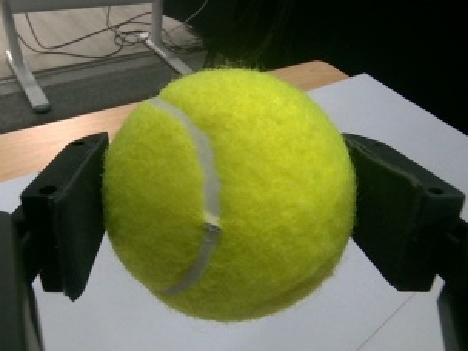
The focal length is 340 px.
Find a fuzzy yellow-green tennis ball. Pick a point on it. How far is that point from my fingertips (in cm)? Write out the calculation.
Where the fingertips would meet: pixel (216, 170), depth: about 10.8 cm
Fuzzy yellow-green tennis ball: pixel (230, 180), depth: about 7.3 cm
Forward = object depth - fingertip depth = 7.3 - 10.8 = -3.5 cm
Right of the fingertips: about 0.1 cm
Down from the fingertips: about 0.4 cm
Straight-line distance = sqrt(forward^2 + right^2 + down^2) = sqrt((-3.5)^2 + 0.1^2 + 0.4^2) = 3.5 cm
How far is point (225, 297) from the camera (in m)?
0.080
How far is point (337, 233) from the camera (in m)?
0.081
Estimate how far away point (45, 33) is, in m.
2.038
